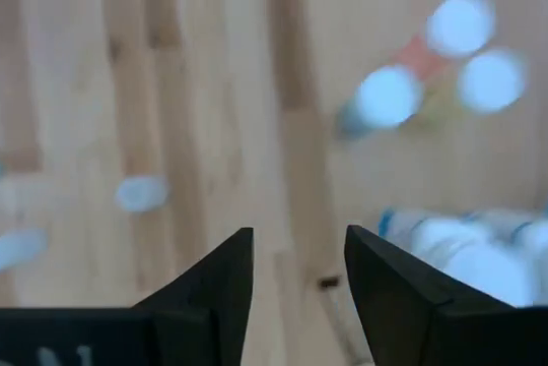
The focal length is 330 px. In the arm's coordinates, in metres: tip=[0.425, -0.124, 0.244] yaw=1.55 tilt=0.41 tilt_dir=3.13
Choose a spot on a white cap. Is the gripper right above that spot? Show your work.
White cap: at (460, 31)
Going straight down, the gripper lands at: (278, 213)
Gap right in the picture ~ 0.077 m
Gap up in the picture ~ 0.091 m
Picture right, in the arm's axes = (cos(yaw), sin(yaw)) = (cos(1.55), sin(1.55)) = (0.021, 1.000)
Picture up, in the arm's axes = (-sin(yaw), cos(yaw)) = (-1.000, 0.021)
Move = gap right * picture right + gap up * picture up = 0.077 * (0.021, 1.000) + 0.091 * (-1.000, 0.021) = (-0.089, 0.079) m
Target = tip + move = (0.425, -0.124) + (-0.089, 0.079) = (0.336, -0.045) m
Distance to move = sqrt((-0.089)**2 + 0.079**2) = 0.119 m
Lined up (within 0.02 m)? 0.119 >= 0.02, so no
